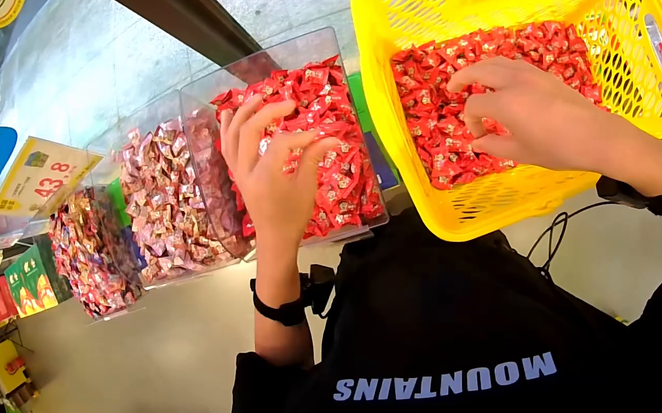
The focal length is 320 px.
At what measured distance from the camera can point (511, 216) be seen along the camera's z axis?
0.963 feet

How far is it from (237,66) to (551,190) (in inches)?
19.53

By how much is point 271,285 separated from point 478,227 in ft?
0.757

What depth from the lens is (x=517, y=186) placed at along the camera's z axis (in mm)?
350

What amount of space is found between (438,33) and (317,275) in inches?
16.34

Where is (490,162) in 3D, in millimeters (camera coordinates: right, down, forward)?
(240, -65, 438)

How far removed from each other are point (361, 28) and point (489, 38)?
0.298 m

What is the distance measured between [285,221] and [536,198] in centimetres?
26.5

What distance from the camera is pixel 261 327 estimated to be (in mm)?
400

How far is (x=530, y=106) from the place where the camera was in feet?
0.628

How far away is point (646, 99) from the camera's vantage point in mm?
310

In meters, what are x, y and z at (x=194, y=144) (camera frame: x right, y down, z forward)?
(-0.240, -0.100, 0.513)

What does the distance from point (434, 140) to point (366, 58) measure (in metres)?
0.226

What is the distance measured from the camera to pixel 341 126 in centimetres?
46.3

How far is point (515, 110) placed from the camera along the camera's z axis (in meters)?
0.202

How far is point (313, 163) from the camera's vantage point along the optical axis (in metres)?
0.304

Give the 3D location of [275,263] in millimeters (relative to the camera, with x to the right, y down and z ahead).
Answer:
(-59, 59, 328)

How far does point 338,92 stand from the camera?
1.560 feet
